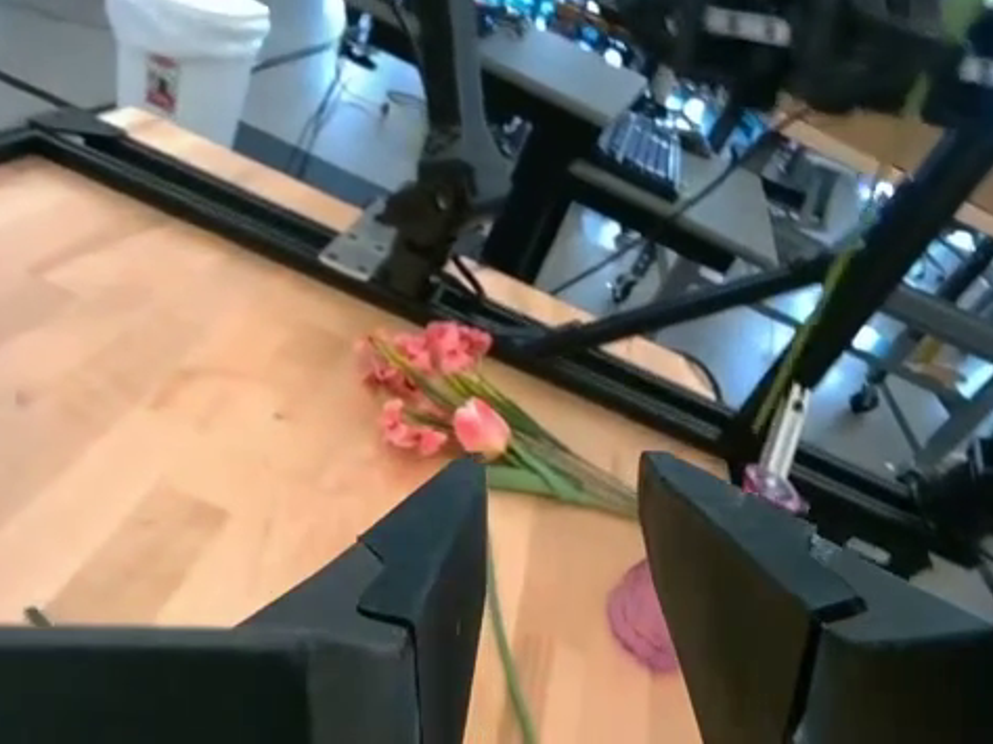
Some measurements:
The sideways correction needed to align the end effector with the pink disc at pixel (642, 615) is 3.5 in right.
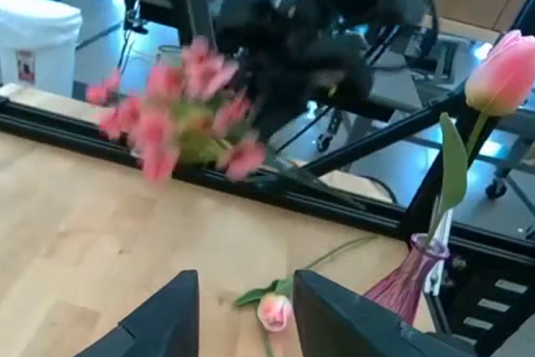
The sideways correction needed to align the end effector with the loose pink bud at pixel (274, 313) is 2.5 in right.
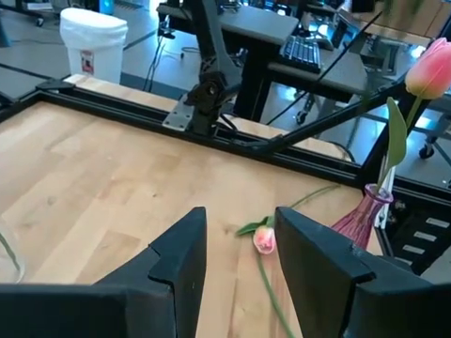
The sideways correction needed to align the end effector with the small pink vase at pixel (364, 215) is 7.3 in right.
